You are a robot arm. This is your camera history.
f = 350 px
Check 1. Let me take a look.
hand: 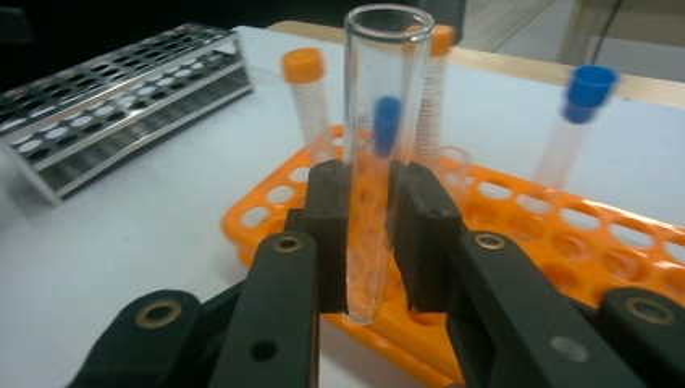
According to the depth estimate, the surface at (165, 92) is 366 millimeters from the camera.
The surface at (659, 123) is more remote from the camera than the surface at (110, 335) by 254 millimeters.
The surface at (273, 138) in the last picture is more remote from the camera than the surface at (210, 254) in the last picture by 104 millimeters.
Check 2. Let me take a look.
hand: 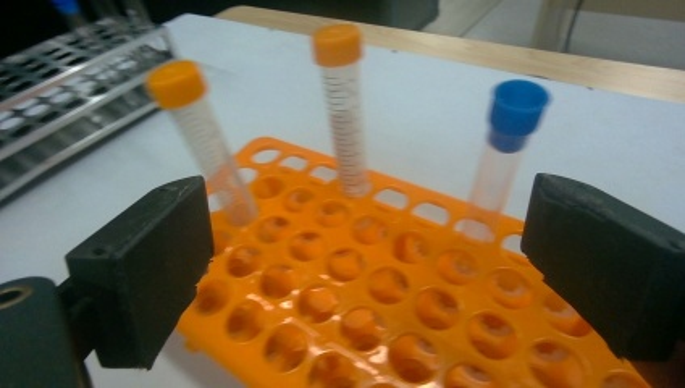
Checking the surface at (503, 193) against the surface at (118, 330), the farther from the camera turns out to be the surface at (503, 193).
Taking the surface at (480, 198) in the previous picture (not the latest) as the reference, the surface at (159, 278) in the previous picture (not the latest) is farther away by 44 millimeters.
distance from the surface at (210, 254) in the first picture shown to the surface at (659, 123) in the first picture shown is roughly 394 millimeters
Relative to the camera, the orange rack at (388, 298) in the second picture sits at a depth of 151 millimeters.
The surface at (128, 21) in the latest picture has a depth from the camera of 368 millimeters.
